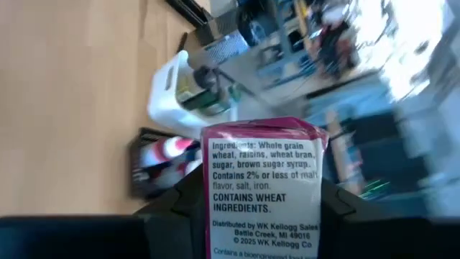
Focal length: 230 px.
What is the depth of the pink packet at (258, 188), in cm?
7.2
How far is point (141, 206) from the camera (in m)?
0.38
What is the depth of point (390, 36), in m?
3.21
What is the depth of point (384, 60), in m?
3.28
